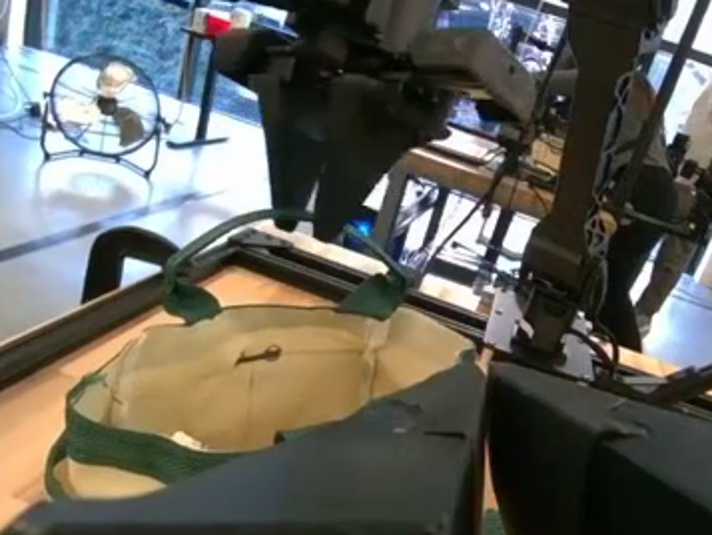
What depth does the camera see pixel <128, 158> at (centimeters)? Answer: About 406.4 cm
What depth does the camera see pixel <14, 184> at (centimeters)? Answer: About 325.8 cm
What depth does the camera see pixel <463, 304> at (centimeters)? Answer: About 82.0 cm
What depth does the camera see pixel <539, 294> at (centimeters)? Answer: About 69.3 cm
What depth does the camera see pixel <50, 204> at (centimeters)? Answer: About 314.4 cm
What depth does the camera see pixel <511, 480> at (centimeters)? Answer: About 8.0 cm
